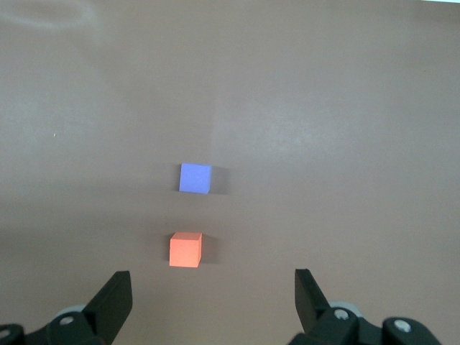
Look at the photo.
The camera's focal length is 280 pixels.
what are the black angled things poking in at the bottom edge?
They look like the two fingers of the robot's gripper.

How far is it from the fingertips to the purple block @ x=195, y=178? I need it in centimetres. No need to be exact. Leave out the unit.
44

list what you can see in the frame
A blue-purple cube, an orange cube and two black gripper fingers, over a plain surface.

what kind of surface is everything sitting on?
It's a plain, smooth grey-beige surface with a slight sheen.

